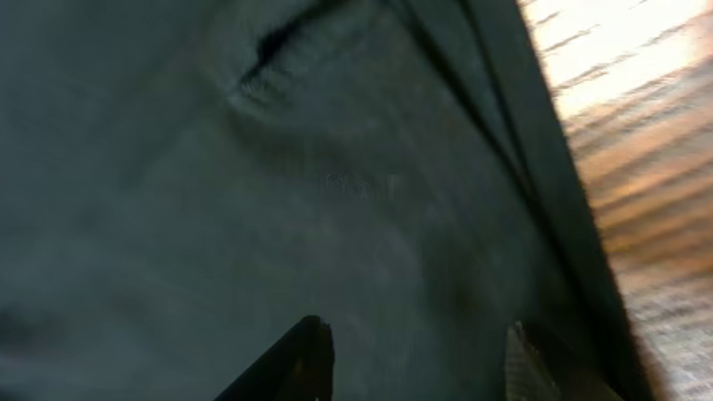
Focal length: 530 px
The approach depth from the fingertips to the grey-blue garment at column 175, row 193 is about 8.9 centimeters.
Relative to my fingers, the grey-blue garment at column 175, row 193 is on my left.
